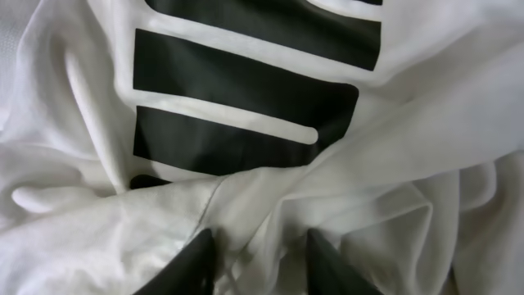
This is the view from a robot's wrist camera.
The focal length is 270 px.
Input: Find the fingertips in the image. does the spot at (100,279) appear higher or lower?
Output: lower
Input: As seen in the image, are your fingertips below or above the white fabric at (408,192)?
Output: below
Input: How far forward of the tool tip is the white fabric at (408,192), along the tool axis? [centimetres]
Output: 0.7
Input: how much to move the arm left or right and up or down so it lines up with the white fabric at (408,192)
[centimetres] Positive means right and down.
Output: [+5.3, -1.7]
